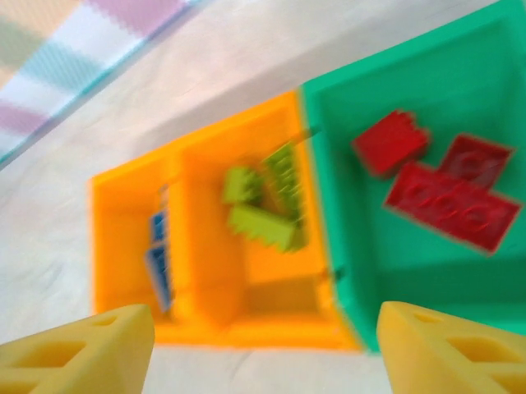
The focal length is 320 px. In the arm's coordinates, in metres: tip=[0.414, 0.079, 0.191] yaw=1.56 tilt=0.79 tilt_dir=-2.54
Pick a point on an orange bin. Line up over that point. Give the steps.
Orange bin: pixel (243, 295)
Spot straight below the gripper: (362, 284)
Offset right in the image ≈ -0.122 m
Offset up in the image ≈ -0.019 m
Image right, in the arm's axes = (cos(yaw), sin(yaw)) = (cos(1.56), sin(1.56)) = (0.011, 1.000)
Image up, in the arm's axes = (-sin(yaw), cos(yaw)) = (-1.000, 0.011)
Move = offset right × image right + offset up × image up = -0.122 × (0.011, 1.000) + (-0.019) × (-1.000, 0.011) = (0.018, -0.122) m
Goal = tip + move = (0.414, 0.079) + (0.018, -0.122) = (0.432, -0.043) m
Distance to move = √(0.018² + (-0.122)²) = 0.123 m
Lined up before the move (within 0.02 m)? 0.123 ≥ 0.02, so no
